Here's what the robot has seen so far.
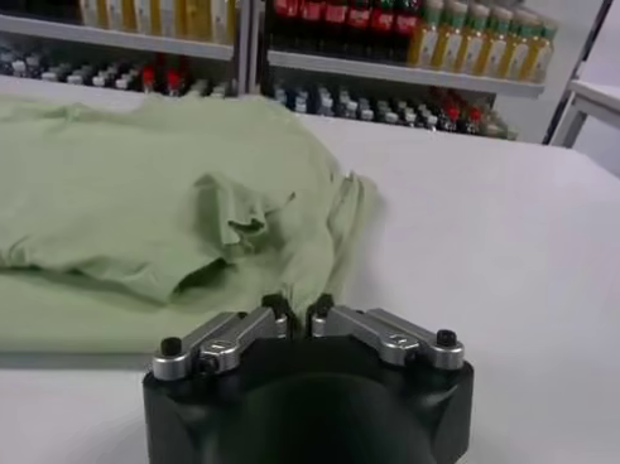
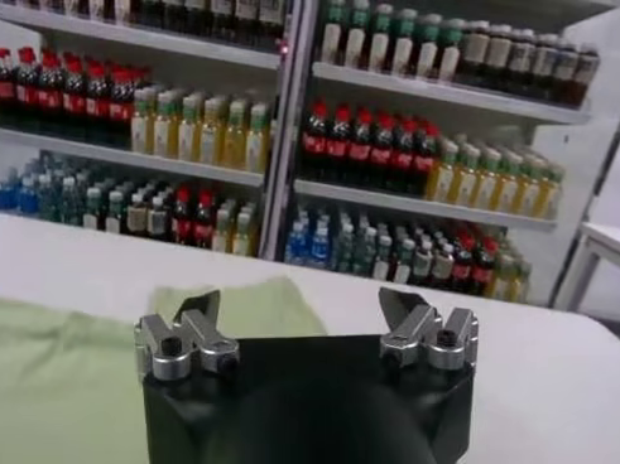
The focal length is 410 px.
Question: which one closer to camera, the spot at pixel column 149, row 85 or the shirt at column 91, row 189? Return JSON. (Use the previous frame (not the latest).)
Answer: {"value": "shirt at column 91, row 189"}

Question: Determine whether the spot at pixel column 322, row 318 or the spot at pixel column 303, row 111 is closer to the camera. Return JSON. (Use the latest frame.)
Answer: {"value": "spot at pixel column 322, row 318"}

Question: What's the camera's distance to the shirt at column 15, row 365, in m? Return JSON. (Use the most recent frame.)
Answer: {"value_m": 0.294}

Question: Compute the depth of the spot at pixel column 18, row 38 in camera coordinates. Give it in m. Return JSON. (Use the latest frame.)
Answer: {"value_m": 1.434}

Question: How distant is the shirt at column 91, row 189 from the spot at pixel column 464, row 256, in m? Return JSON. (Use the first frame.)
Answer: {"value_m": 0.272}

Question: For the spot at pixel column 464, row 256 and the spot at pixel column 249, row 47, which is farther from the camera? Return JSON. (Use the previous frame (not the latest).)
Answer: {"value": "spot at pixel column 249, row 47"}

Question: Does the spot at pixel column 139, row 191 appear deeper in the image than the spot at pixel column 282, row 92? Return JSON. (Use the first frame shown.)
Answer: {"value": false}

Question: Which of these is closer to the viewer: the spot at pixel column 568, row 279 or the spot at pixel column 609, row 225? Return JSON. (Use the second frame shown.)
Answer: {"value": "spot at pixel column 568, row 279"}

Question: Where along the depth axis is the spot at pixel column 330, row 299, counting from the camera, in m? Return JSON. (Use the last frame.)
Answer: {"value_m": 0.471}

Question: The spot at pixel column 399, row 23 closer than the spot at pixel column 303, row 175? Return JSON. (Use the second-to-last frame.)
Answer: {"value": false}

